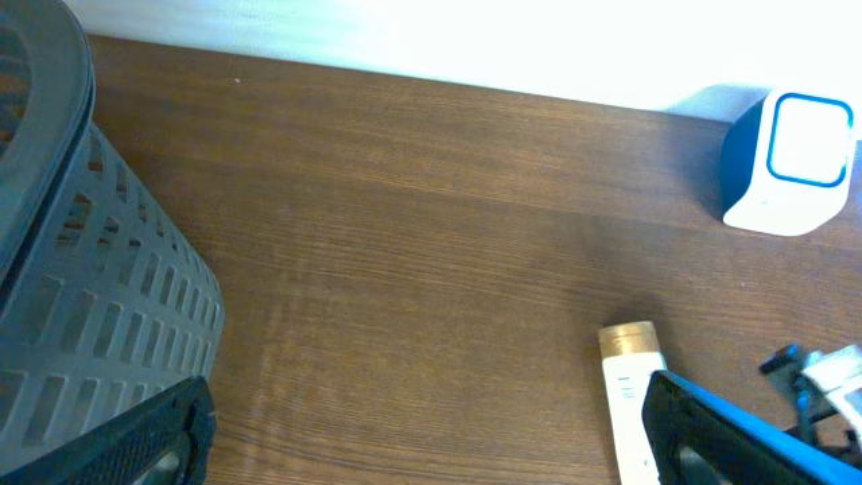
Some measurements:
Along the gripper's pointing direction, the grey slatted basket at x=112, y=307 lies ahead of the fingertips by 4.5 inches.
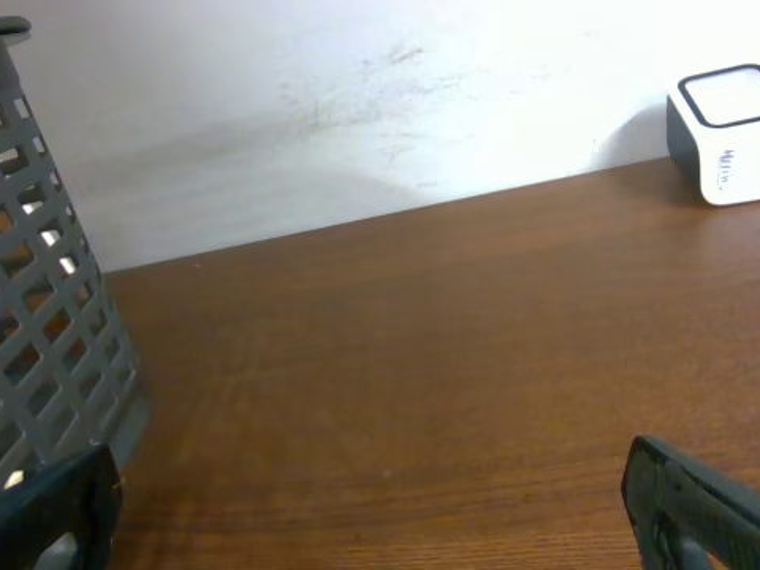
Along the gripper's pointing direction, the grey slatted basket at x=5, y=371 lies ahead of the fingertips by 6.1 inches.
